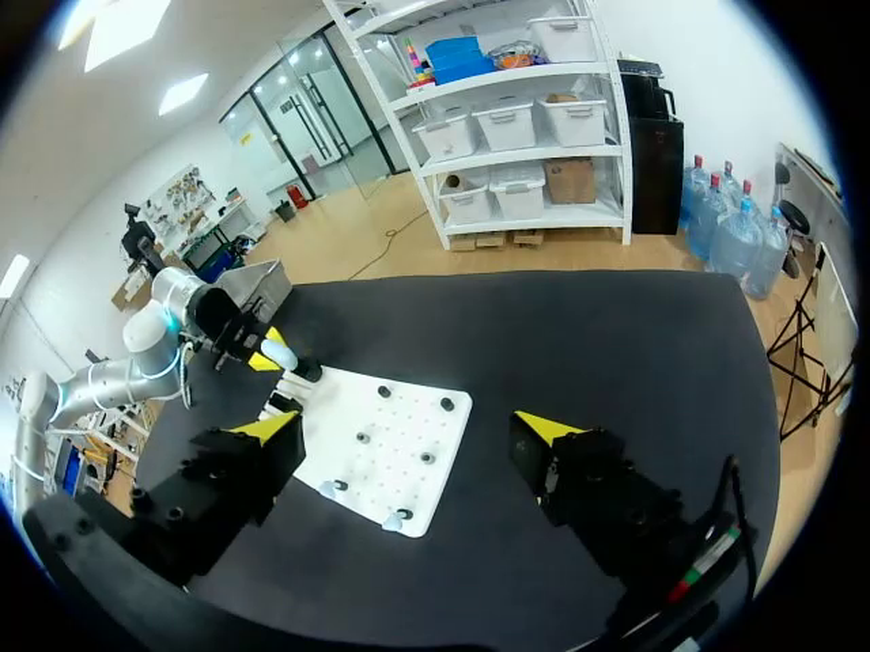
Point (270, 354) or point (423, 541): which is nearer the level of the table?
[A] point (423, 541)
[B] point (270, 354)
A
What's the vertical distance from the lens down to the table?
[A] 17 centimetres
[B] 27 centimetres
B
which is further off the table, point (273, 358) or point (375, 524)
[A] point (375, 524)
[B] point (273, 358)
B
